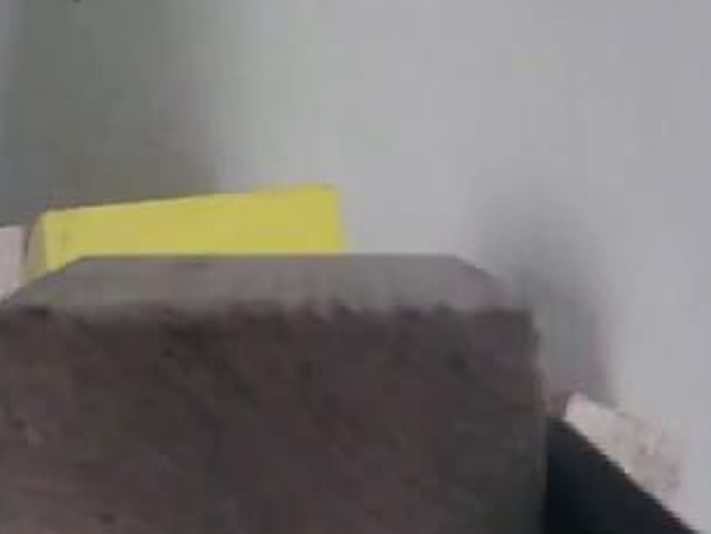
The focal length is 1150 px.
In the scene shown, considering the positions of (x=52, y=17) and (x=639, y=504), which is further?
(x=52, y=17)

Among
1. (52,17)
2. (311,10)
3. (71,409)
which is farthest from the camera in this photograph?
(311,10)

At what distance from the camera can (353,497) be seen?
0.308ft

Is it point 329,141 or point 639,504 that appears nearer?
point 639,504

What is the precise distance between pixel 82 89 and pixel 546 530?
0.975ft

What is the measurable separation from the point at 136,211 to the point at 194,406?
0.137m

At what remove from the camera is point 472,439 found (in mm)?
96

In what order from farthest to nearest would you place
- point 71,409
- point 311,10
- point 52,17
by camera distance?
1. point 311,10
2. point 52,17
3. point 71,409

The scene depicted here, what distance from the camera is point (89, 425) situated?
9.2 centimetres

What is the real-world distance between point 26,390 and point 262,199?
144 mm

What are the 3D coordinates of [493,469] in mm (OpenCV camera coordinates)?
(11, 16, 96)

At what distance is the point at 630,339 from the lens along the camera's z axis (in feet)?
1.369

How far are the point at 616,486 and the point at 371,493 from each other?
0.82 inches

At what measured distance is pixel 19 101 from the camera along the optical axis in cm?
35.8

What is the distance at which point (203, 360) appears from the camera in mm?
92

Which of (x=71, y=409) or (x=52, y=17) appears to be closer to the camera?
(x=71, y=409)

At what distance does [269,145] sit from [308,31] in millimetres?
46

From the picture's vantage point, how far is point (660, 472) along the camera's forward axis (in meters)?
0.365

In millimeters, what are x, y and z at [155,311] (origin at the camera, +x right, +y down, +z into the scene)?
(-16, 4, 92)

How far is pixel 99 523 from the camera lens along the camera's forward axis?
9.3 centimetres

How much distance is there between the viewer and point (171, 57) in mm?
379

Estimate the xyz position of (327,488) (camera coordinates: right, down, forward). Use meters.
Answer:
(-0.002, 0.018, 0.094)
